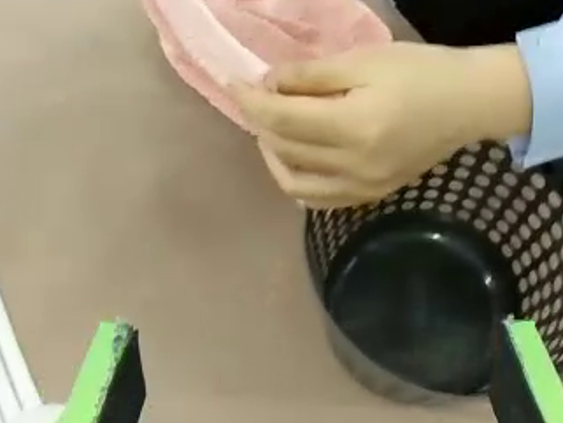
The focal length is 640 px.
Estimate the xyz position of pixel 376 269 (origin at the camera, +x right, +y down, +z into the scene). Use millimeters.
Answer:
(99, 61, 660)

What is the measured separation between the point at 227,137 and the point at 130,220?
0.15 meters

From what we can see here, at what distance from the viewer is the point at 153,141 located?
0.73m

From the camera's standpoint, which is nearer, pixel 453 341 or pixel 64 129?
pixel 453 341

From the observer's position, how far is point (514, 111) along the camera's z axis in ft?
1.19

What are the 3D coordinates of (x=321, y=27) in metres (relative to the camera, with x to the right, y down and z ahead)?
(0.052, -0.239, 0.801)

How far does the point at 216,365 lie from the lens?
0.62 m

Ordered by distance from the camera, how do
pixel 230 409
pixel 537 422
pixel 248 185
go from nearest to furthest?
pixel 537 422 < pixel 230 409 < pixel 248 185

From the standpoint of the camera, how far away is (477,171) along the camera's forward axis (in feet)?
1.89

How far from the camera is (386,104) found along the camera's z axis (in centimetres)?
33.7

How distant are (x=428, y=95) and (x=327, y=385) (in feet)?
1.17

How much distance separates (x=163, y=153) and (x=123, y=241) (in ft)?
0.38

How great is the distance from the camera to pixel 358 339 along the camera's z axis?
0.63 meters

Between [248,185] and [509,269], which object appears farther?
[248,185]

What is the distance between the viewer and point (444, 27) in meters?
0.76

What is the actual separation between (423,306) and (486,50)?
0.34m

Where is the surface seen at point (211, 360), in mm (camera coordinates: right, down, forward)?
(-70, 149, 621)

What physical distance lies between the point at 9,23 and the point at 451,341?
0.71m

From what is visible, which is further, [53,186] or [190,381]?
[53,186]

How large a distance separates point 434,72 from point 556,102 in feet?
0.28

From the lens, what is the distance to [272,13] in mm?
796

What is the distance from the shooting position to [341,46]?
0.78m

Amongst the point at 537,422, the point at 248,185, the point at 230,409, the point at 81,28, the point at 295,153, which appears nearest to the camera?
the point at 537,422
